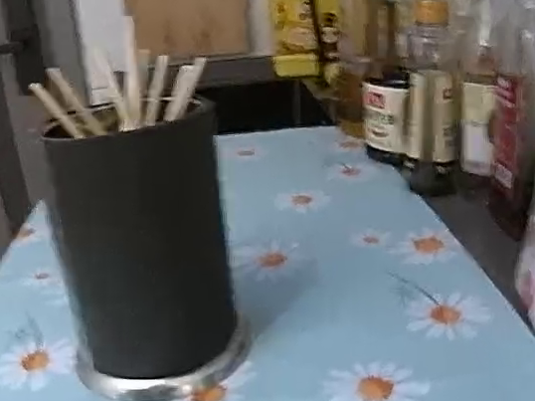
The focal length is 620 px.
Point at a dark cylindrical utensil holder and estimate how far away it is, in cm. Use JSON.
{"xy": [138, 216], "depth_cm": 32.4}
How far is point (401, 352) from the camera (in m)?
0.385
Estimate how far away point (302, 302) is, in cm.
45.3
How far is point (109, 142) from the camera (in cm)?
30.3
